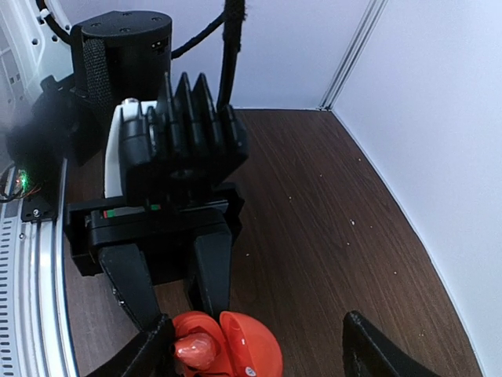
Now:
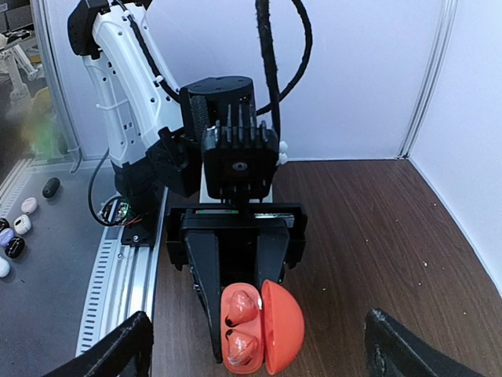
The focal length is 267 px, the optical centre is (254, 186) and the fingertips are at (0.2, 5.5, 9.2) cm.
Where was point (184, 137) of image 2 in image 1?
[75, 92]
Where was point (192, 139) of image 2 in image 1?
[84, 95]
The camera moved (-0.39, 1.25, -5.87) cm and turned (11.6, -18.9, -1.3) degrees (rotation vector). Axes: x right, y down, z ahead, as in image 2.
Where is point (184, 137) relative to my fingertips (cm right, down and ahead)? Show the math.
Match in image 1: (75, 92)
Lens distortion: too large to triangulate
Depth ≈ 26.6 cm
Right of the camera ≈ -7.2 cm
Down from the camera ≈ -5.1 cm
From the fingertips = (right, down, depth) − fingertips = (-7.2, -5.1, 26.6) − (0.2, 5.5, 9.2) = (-7.4, -10.6, 17.4) cm
Between the fingers? no
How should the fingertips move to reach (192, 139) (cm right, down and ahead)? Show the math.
Match in image 1: (84, 95)
Lens distortion: too large to triangulate
Depth ≈ 26.3 cm
Right of the camera ≈ -6.3 cm
Down from the camera ≈ -4.8 cm
From the fingertips = (right, down, depth) − fingertips = (-6.3, -4.8, 26.3) − (0.2, 5.5, 9.2) = (-6.5, -10.3, 17.1) cm
Between the fingers? no
